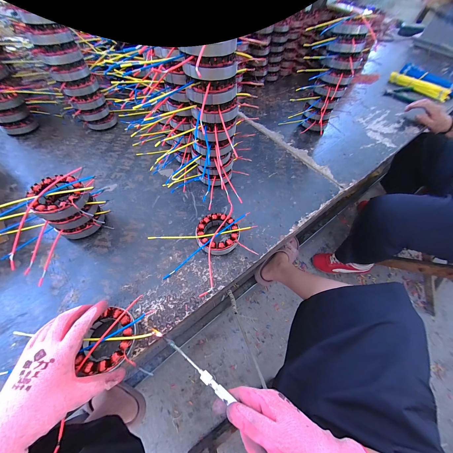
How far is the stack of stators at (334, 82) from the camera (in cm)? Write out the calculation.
Opposite edges: (348, 17), (311, 131)
True size ≈ 34.4 cm
Size in pixels = √((348 − 311)² + (131 − 17)²) = 120 px
Focal length ≈ 200 px
Distance = focal length × true size ÷ size in pixels = 200 × 34.4 ÷ 120 = 57.3 cm
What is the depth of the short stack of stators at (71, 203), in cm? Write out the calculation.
Opposite edges: (35, 183), (97, 231)
True size ≈ 15.1 cm
Size in pixels = √((97 − 35)² + (231 − 183)²) = 78 px
Distance = focal length × true size ÷ size in pixels = 200 × 15.1 ÷ 78 = 38.7 cm
